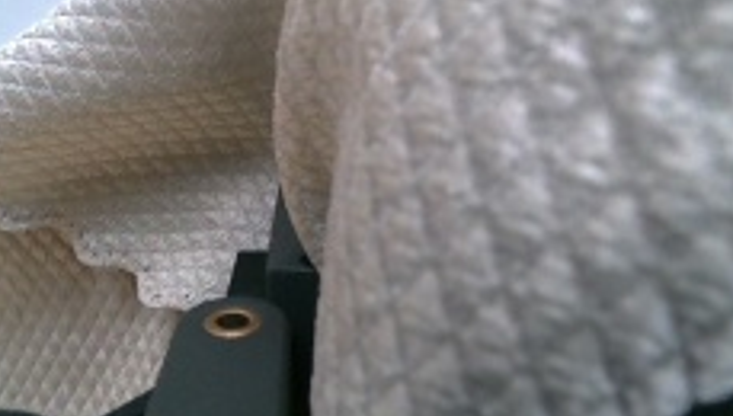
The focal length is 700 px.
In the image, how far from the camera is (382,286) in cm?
6.1

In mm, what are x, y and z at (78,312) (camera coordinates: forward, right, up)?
(132, -56, -20)

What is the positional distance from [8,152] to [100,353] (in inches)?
1.78

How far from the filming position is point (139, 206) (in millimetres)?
125

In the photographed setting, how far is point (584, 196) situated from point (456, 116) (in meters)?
0.012

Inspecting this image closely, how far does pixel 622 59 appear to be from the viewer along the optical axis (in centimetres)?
5.2

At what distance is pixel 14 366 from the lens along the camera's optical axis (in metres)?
0.135

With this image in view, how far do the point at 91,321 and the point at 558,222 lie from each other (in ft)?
0.351

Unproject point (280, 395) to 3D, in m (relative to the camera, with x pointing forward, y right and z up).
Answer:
(0.068, -0.009, -0.018)

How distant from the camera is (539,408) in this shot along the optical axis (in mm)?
57

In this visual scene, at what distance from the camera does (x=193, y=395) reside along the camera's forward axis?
0.066m

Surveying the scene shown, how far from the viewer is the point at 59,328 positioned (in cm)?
13.2

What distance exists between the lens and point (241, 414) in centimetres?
6.4

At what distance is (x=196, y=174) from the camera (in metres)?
0.122

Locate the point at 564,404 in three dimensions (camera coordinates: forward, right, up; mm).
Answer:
(56, 16, -16)

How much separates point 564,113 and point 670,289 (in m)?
0.015
